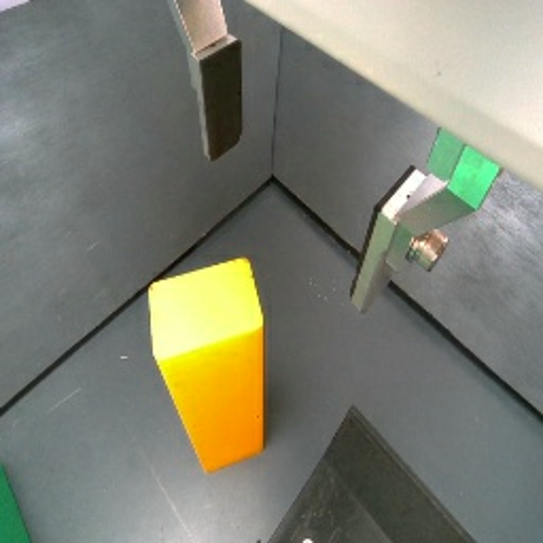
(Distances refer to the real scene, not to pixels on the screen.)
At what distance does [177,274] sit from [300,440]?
177 mm

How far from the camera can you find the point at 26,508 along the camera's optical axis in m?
0.249

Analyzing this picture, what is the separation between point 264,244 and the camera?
0.369m

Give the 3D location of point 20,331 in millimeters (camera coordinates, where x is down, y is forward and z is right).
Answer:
(37, 280, -209)

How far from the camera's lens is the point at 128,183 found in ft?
1.038

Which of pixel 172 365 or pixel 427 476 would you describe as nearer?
pixel 172 365

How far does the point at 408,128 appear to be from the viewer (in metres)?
0.275

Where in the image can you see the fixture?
[384,501]

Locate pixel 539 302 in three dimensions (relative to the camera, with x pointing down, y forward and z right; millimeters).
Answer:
(16, 251, 210)

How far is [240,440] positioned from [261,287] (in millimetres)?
134

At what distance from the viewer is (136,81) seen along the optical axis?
11.79 inches

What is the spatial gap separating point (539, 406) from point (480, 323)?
65 millimetres

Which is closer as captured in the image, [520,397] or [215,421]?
[215,421]

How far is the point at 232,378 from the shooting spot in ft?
0.563

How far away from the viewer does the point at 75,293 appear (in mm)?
301

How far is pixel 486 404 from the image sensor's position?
28.7 cm

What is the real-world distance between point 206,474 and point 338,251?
0.214 meters

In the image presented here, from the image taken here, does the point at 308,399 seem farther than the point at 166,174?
No
